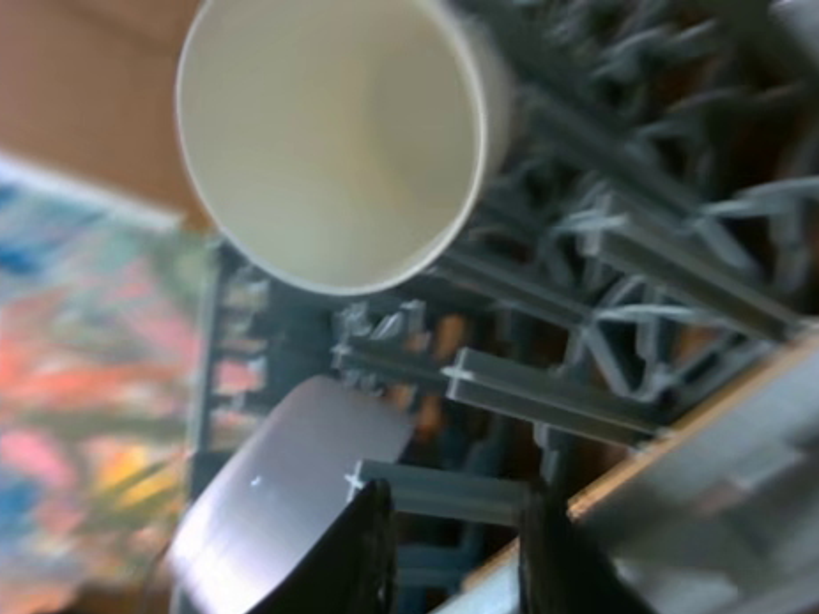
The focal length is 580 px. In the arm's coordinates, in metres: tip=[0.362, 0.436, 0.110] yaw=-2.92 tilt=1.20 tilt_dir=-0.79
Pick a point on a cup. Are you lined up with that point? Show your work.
Cup: at (342, 99)
Where the gripper would land if lowered vertically: (780, 559)
Offset right in the picture ≈ -0.024 m
Offset up in the picture ≈ 0.109 m
Picture right, in the arm's axes = (cos(yaw), sin(yaw)) = (cos(-2.92), sin(-2.92)) = (-0.976, -0.220)
Picture up, in the arm's axes = (-sin(yaw), cos(yaw)) = (0.220, -0.976)
Move = offset right × picture right + offset up × picture up = -0.024 × (-0.976, -0.220) + 0.109 × (0.220, -0.976) = (0.047, -0.101) m
Goal = tip + move = (0.362, 0.436) + (0.047, -0.101) = (0.409, 0.335) m
Length of the move = √(0.047² + (-0.101)²) = 0.111 m
Lined up (within 0.02 m)? 0.111 ≥ 0.02, so no
